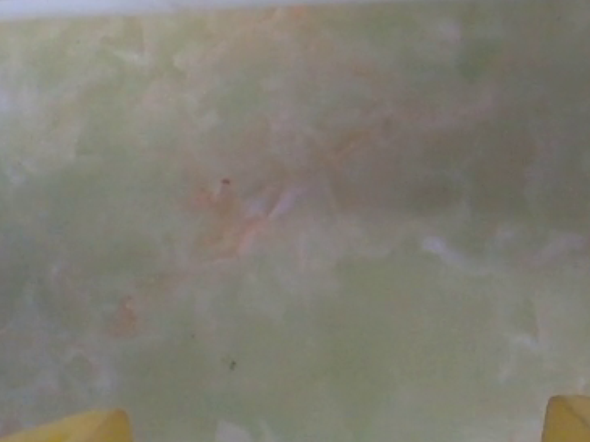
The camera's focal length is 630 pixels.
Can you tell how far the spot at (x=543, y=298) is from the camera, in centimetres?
Its depth is about 16.8 centimetres.
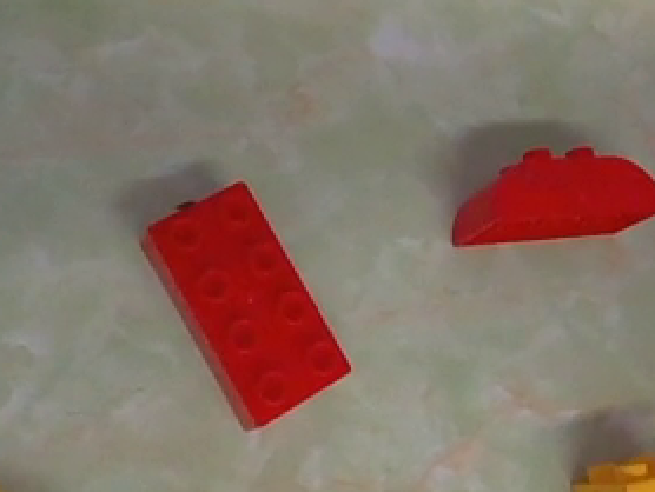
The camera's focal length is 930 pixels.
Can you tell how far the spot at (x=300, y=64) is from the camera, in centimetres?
Its depth is about 30.4 centimetres.
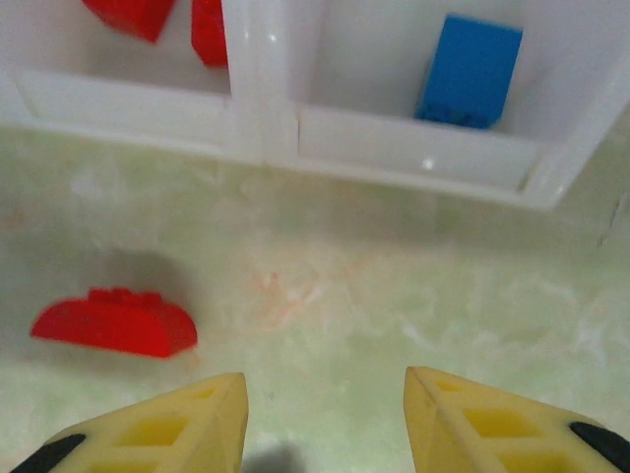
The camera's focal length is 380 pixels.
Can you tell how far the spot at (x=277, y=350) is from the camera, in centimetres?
Its depth is about 18.7 centimetres.
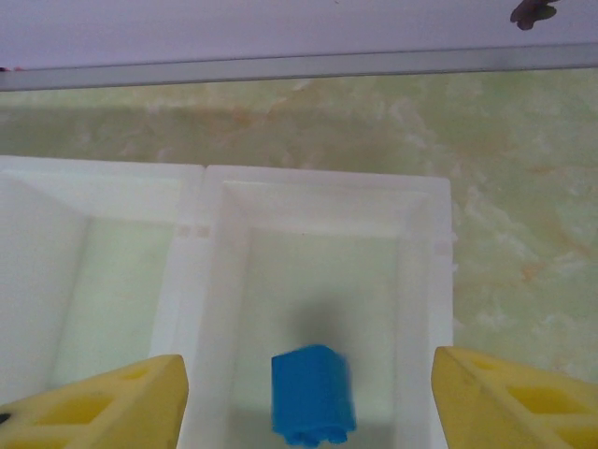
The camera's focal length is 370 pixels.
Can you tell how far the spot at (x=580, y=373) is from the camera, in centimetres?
Its depth is about 21.4 centimetres.
